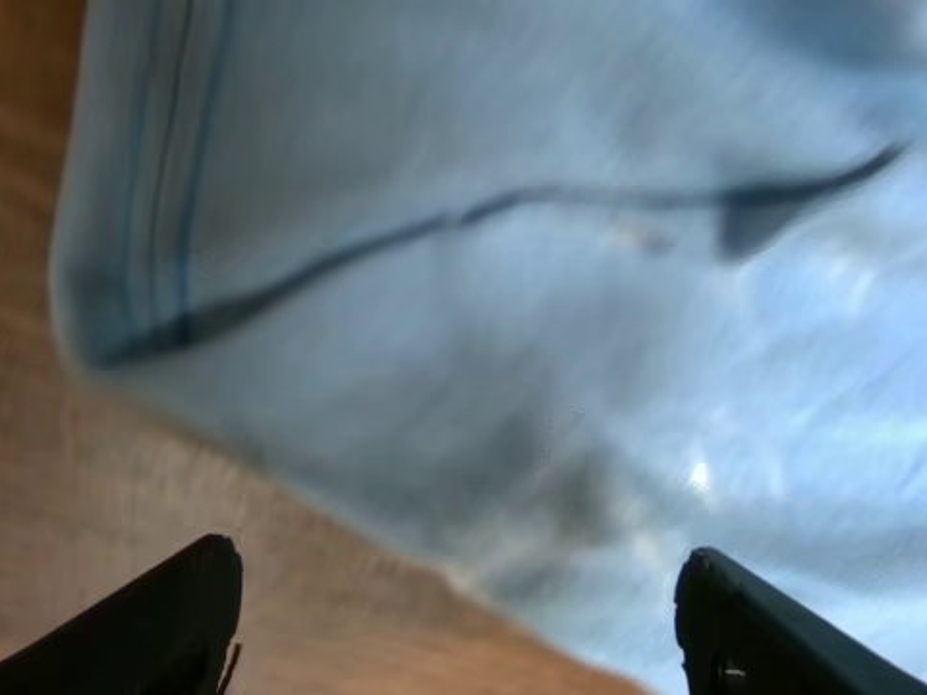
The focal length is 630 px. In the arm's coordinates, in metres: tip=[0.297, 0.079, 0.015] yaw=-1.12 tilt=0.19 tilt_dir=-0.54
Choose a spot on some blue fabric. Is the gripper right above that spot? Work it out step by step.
Blue fabric: at (562, 396)
Spot straight below the gripper: (437, 479)
Error right in the picture ≈ 0.024 m
Error up in the picture ≈ 0.016 m
Picture right, in the arm's axes = (cos(yaw), sin(yaw)) = (cos(-1.12), sin(-1.12)) = (0.436, -0.900)
Picture up, in the arm's axes = (-sin(yaw), cos(yaw)) = (0.900, 0.436)
Move = error right × picture right + error up × picture up = 0.024 × (0.436, -0.900) + 0.016 × (0.900, 0.436) = (0.025, -0.015) m
New position = tip + move = (0.297, 0.079) + (0.025, -0.015) = (0.322, 0.064) m
Distance to move = √(0.025² + (-0.015)²) = 0.029 m
Lined up (within 0.02 m)? 0.029 ≥ 0.02, so no
